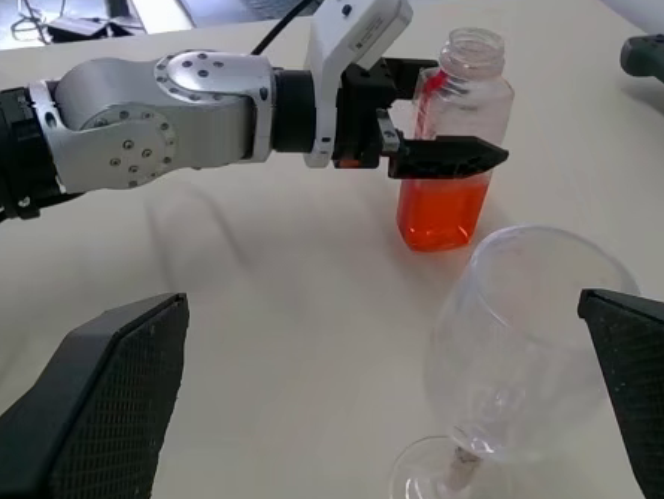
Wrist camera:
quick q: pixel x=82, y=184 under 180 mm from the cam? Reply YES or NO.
NO

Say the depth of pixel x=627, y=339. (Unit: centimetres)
9.0 cm or so.

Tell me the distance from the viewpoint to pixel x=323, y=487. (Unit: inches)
That's 12.2 in.

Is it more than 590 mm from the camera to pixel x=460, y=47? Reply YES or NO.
NO

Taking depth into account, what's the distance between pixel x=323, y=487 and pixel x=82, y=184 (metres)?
approx 0.206 m

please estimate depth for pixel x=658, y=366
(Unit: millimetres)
Depth: 81 mm.

